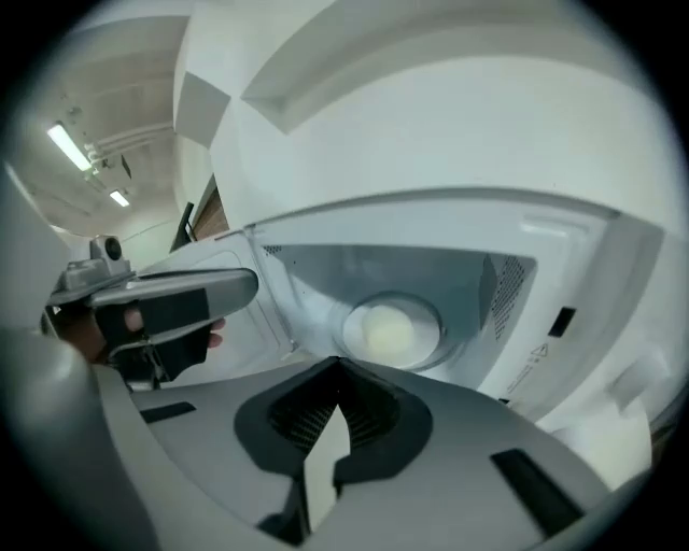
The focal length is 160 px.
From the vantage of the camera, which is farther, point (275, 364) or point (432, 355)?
point (275, 364)

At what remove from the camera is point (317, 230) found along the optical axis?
0.452 ft

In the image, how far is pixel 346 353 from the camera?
253mm

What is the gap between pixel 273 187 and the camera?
51.8 centimetres

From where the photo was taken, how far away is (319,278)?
35.1 centimetres

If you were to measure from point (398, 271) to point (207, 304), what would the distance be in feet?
1.267

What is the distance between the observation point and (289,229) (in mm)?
160

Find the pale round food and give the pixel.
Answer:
(390, 329)

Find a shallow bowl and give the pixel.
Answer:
(434,315)

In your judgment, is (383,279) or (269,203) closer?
(383,279)

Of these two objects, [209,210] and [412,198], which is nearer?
[412,198]

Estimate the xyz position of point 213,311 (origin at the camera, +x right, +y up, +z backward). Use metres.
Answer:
(-0.085, -0.023, -0.088)

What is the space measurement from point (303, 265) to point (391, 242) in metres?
0.233

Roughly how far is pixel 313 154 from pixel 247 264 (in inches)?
18.54

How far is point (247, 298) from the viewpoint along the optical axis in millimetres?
111

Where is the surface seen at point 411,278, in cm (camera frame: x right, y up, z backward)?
(16.4, -0.7, -38.2)

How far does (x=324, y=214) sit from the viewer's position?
0.124m

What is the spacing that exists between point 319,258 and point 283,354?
0.207m

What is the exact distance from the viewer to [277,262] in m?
0.242
